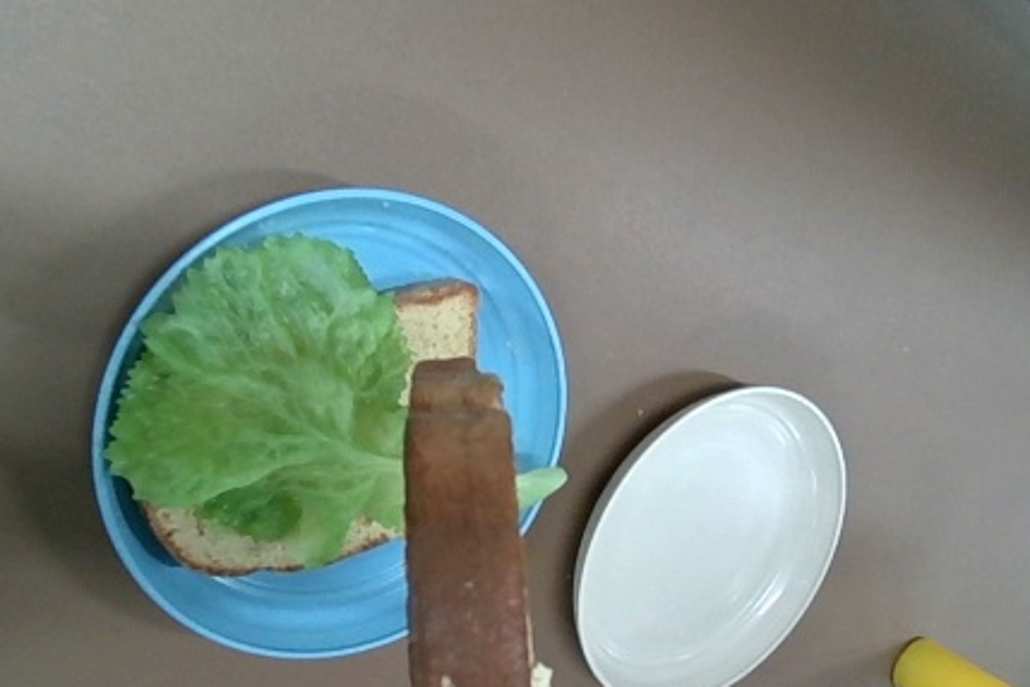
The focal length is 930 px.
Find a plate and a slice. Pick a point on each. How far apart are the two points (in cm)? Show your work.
Plate: pixel (298, 611), depth ≈ 40.3 cm
Slice: pixel (474, 592), depth ≈ 13.6 cm
Difference across the image ≈ 10.4 cm
Depth difference = 40.3 - 13.6 = 26.7 cm
Total distance = √(difference across the image² + depth difference²) = √(10.4² + 26.7²) = 28.7 cm
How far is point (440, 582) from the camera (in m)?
0.14
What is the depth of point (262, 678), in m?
0.42
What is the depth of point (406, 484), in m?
0.14
